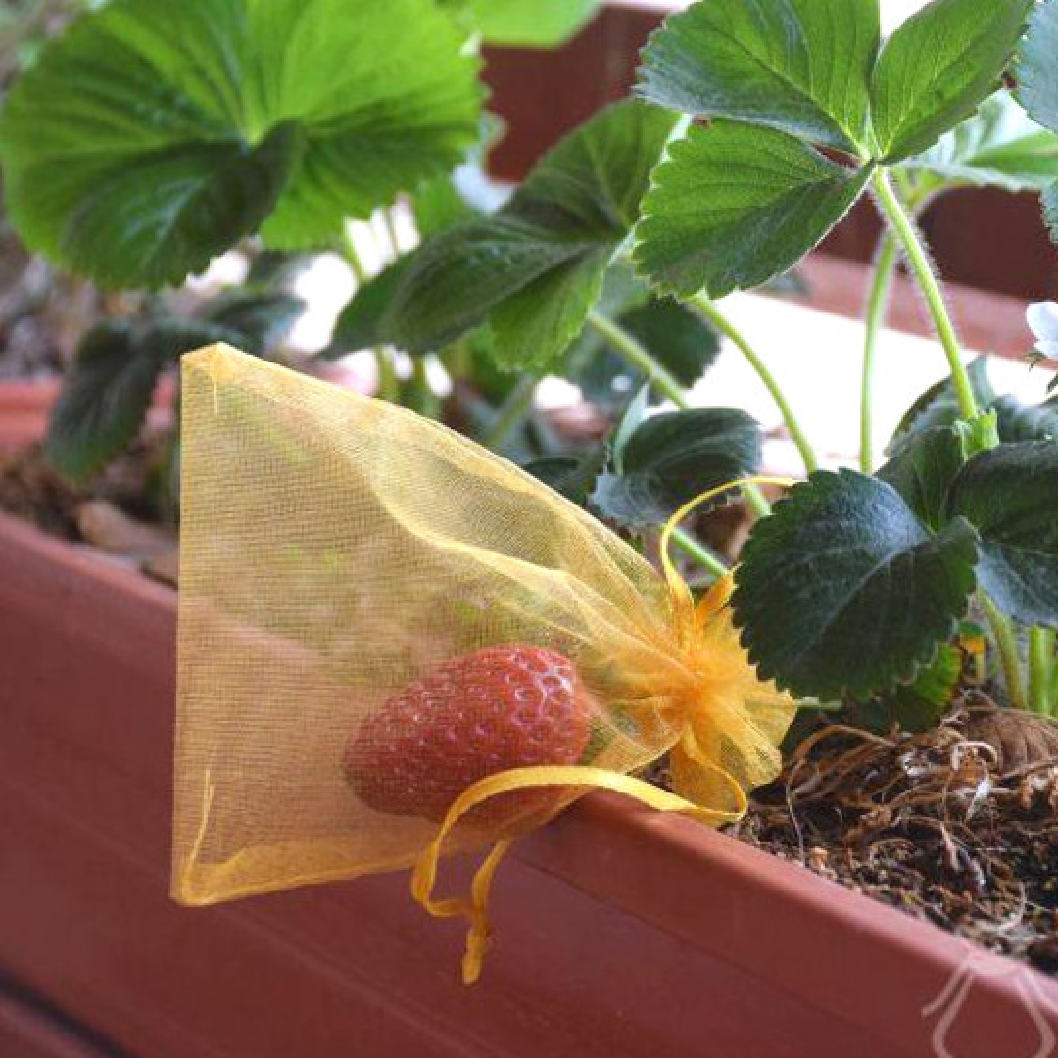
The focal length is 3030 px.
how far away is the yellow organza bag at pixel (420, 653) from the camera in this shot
20.3 in.
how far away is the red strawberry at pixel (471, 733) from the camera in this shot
19.5 in.
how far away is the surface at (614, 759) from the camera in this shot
20.2 in.
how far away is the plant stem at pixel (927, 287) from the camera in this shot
20.6 in.
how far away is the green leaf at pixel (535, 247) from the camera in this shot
23.2 in.
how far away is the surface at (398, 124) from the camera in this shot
26.3 in.
